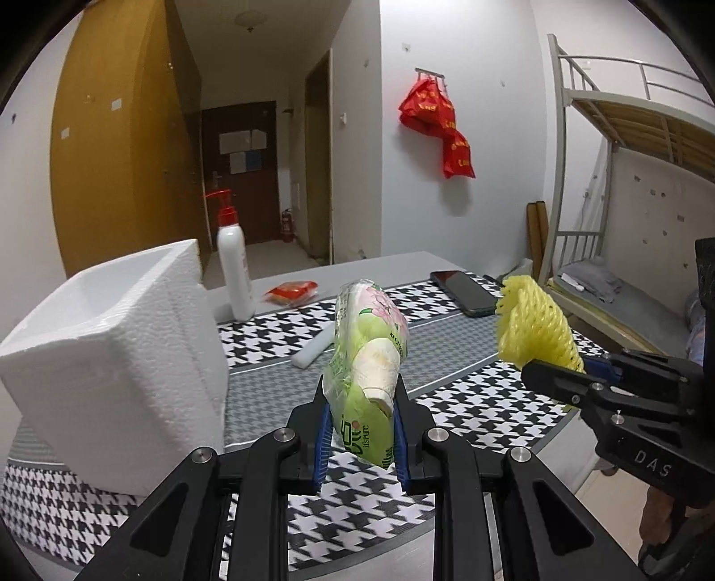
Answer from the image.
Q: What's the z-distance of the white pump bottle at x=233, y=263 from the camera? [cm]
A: roughly 35.9 centimeters
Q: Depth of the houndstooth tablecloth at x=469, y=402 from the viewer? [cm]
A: roughly 25.9 centimeters
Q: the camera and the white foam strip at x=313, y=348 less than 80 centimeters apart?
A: yes
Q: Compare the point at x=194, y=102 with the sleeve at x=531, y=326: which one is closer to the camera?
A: the sleeve at x=531, y=326
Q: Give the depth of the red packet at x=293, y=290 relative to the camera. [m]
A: roughly 0.444 meters
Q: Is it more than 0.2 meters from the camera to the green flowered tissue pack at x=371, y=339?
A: no
